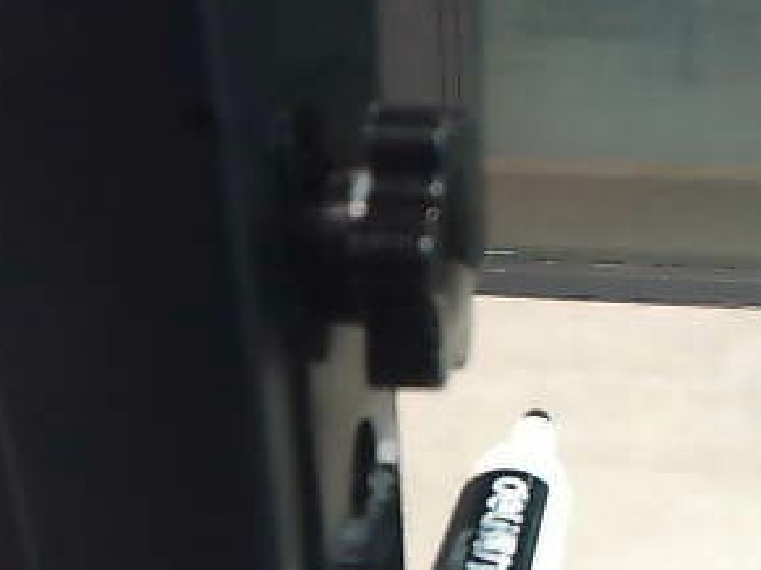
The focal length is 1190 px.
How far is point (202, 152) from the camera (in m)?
0.079
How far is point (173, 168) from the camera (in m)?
0.080
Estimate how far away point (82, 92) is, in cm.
7.8
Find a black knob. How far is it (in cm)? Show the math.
Position in the image: (396, 218)
Edge pixels: (397, 105), (397, 385)
Size in pixels = 385 − 105 = 280 px
Real size ≈ 2.3 cm
Depth = focal length × real size ÷ size in pixels = 1190 × 2.3 ÷ 280 = 9.8 cm
